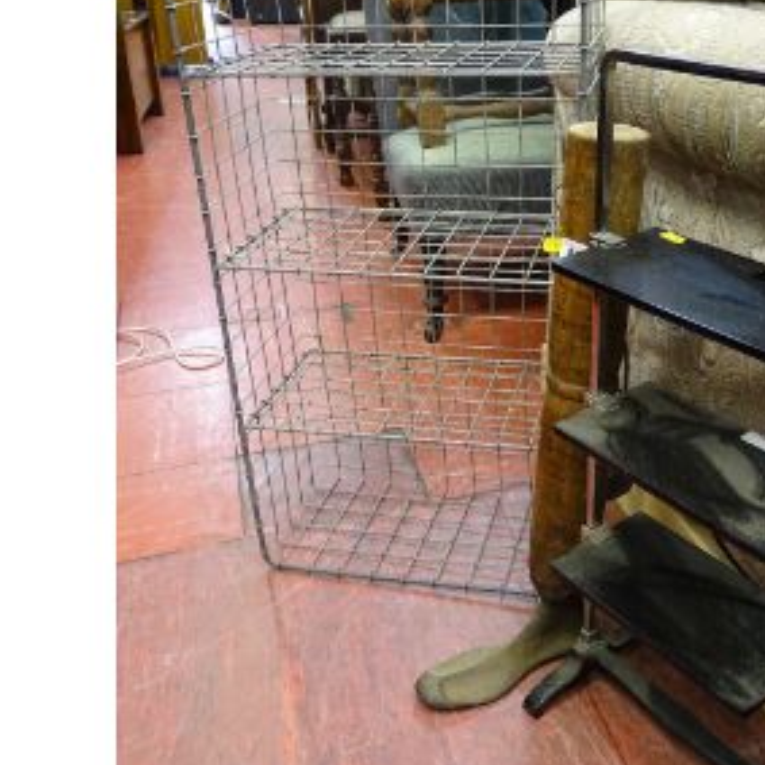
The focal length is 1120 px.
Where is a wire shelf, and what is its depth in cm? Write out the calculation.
Location: (398, 60)
Edges: (185, 68), (582, 58)
Span in pixels = sqrt((582 - 185)^2 + (68 - 58)^2) = 397 px
True span: about 62.2 cm
Distance from the camera = focal length * true span / span in pixels = 1120 * 62.2 / 397 = 175.5 cm
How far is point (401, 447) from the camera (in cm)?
231.7
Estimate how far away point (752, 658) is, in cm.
142.9
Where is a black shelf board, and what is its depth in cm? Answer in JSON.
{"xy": [720, 295], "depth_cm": 134.6}
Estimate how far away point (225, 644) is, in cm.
179.8
